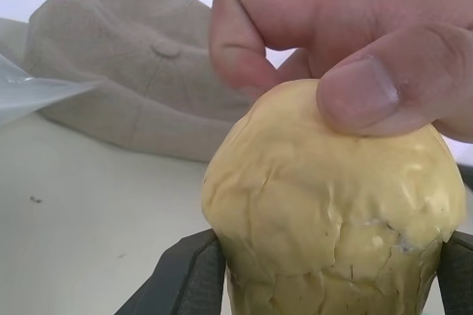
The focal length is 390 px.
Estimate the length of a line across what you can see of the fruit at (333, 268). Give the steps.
True size: about 5.8 cm
Endpoints: (204, 217), (424, 305)
Size in pixels = sqrt((424 - 204)^2 + (305 - 217)^2) = 237 px
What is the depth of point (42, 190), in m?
0.271
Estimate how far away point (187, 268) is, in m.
0.075
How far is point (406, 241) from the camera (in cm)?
8.4
